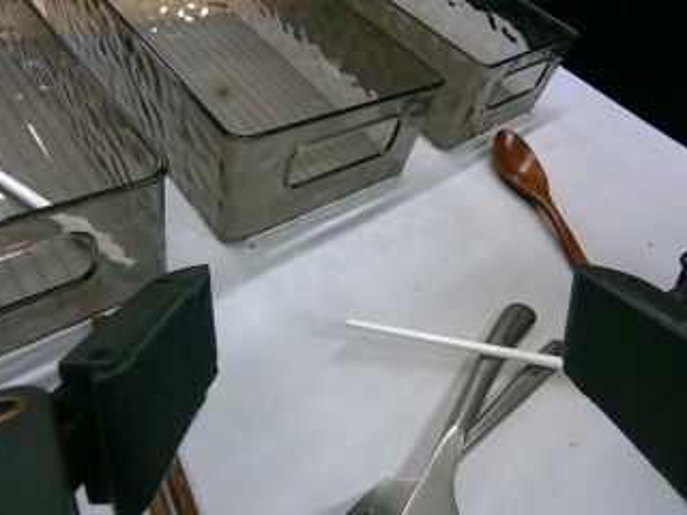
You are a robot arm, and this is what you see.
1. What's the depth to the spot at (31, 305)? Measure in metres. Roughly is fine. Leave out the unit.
0.19
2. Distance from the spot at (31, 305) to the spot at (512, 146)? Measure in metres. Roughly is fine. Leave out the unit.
0.33
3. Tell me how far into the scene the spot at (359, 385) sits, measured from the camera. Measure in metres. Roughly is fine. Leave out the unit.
0.23
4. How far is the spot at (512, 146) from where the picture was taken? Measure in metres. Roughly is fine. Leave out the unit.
0.36
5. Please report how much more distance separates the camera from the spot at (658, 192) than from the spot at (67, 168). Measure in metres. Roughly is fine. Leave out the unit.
0.14
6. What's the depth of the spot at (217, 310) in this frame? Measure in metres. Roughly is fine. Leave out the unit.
0.24
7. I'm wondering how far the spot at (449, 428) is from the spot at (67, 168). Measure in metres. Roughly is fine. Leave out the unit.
0.25
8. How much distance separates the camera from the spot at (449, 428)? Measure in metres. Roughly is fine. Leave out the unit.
0.22
